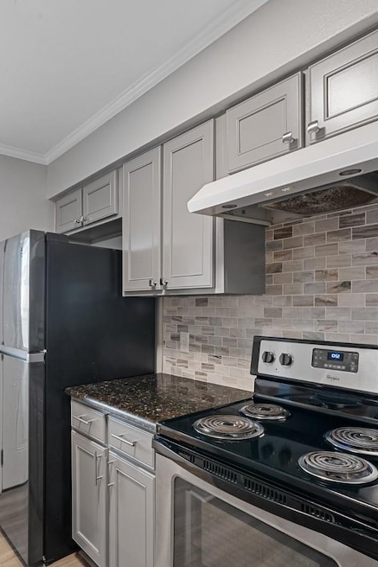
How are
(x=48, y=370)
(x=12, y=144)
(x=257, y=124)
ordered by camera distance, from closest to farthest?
(x=257, y=124), (x=48, y=370), (x=12, y=144)

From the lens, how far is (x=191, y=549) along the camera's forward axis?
1317 mm

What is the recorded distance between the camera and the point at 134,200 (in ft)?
7.56

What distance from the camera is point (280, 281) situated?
1.93 metres

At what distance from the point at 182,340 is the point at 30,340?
85cm

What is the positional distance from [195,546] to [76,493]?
101 cm

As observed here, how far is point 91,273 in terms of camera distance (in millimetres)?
2286

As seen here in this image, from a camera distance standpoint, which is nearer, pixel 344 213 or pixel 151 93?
pixel 344 213

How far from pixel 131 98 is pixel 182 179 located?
619mm

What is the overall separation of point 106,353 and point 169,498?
1.07 metres

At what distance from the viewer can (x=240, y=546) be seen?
1.16 m

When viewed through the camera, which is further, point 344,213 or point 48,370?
point 48,370

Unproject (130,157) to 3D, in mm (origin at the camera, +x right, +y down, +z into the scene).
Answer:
(-329, -692, 2341)

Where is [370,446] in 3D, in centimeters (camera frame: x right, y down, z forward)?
(54, 49, 121)

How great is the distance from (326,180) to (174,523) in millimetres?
1237

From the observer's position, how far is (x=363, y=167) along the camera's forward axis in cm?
118

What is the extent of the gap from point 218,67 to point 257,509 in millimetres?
1648

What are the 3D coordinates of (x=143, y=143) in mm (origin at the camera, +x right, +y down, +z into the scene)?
(-237, -712, 2164)

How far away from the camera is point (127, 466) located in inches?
66.5

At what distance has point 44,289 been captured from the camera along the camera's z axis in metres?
2.09

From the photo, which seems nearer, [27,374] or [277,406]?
[277,406]

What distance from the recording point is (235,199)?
1.44 metres

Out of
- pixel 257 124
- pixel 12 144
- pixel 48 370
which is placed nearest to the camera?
pixel 257 124
